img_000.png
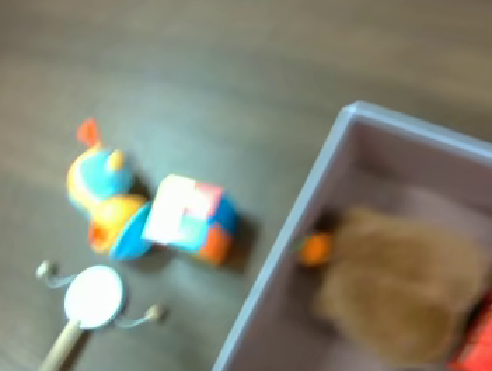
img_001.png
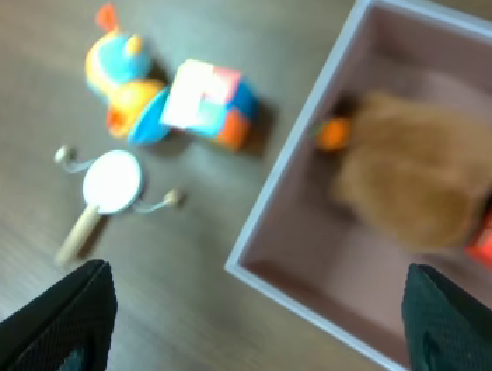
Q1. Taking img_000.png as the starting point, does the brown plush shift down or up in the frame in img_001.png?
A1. Up

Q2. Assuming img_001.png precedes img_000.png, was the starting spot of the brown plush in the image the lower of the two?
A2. No

